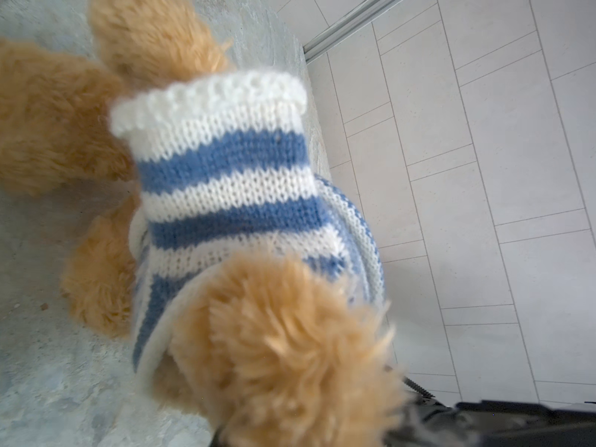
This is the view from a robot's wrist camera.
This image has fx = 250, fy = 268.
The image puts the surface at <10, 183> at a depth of 11.5 centimetres.
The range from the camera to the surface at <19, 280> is 11.9 centimetres.
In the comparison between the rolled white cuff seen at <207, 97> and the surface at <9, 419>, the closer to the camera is the rolled white cuff seen at <207, 97>.
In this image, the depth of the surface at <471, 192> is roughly 62.3 centimetres.
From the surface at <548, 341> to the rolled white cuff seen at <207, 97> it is 78.9 centimetres.
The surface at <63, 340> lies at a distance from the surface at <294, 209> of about 16.5 centimetres.
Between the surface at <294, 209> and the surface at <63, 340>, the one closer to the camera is the surface at <294, 209>.
